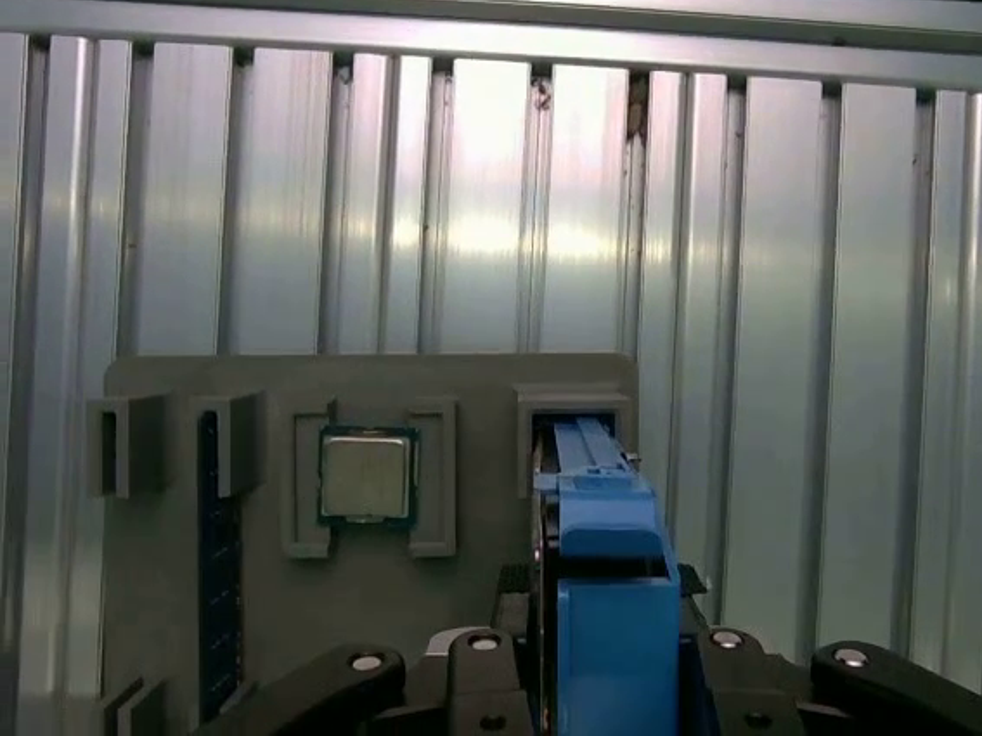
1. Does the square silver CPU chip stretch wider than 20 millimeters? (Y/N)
Y
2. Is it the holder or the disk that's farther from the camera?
holder
